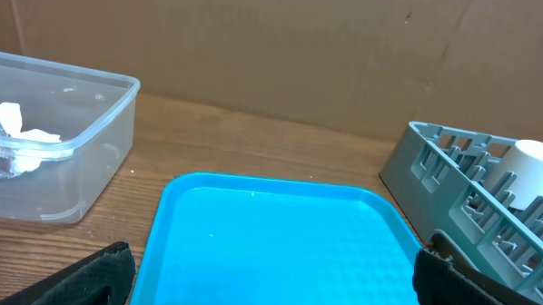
How far is the point at [269, 177] located from the point at [176, 66]? I need it in cm.
32.2 cm
Along the camera's depth axis, how much farther is the point at [176, 66] than the point at [269, 177]? I need it in cm.
17.7 cm
How far is the point at [429, 88] located from the point at [328, 231]? I need it in cm.
41.9 cm
Give me the depth of the point at [328, 231]. I need it in cm.
35.2 cm
Tell me the distance from the camera to the point at [241, 270]. I need it in cm.
28.0 cm
What's the camera depth reading for the point at [143, 295]? I need it in cm.
23.4 cm
